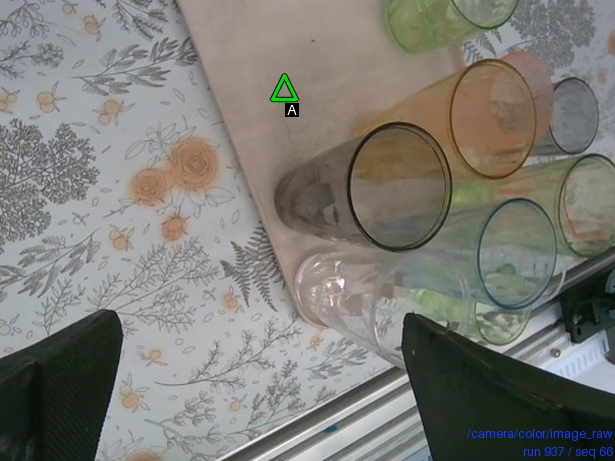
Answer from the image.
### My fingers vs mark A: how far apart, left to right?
right 2.0 centimeters

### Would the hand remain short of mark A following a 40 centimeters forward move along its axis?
no

